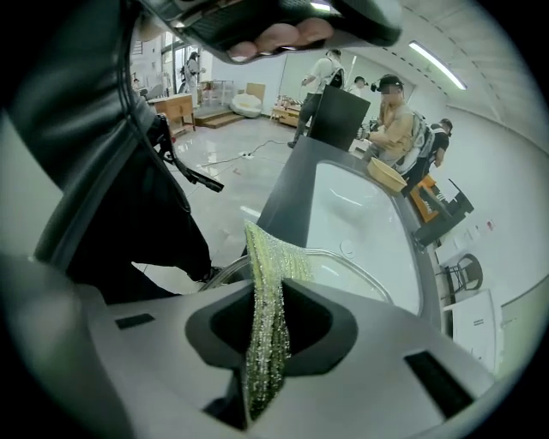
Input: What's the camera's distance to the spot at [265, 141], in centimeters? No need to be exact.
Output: Roughly 228cm.
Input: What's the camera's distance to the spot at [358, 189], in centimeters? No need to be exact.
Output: Roughly 42cm.
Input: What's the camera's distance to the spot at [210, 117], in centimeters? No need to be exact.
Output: Roughly 242cm.
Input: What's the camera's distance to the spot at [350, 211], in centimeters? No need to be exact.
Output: Roughly 44cm.
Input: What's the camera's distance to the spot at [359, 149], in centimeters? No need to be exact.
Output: Roughly 316cm.
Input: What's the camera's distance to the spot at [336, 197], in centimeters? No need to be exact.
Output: Roughly 43cm.
